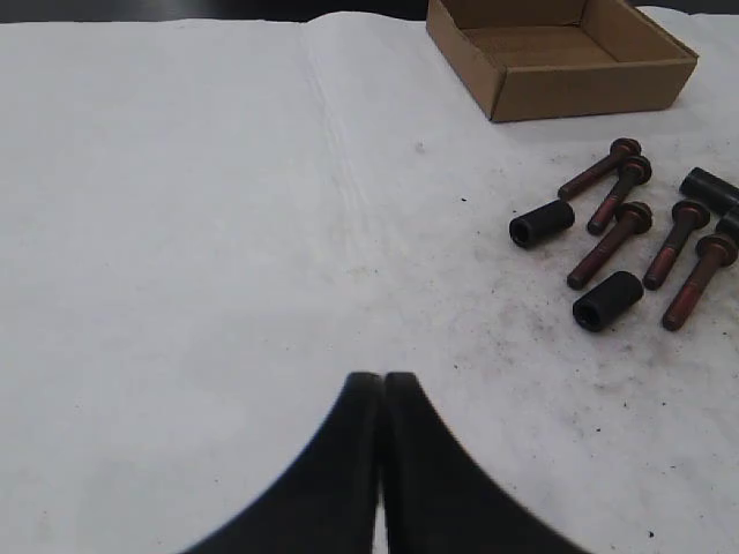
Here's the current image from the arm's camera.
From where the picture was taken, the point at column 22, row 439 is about 220 millimeters away.
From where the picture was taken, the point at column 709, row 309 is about 298 millimeters away.
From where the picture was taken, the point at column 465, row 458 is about 83 millimeters away.
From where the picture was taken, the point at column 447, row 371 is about 257 millimeters away.
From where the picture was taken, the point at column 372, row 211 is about 329 millimeters away.
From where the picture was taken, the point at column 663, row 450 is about 239 millimeters away.
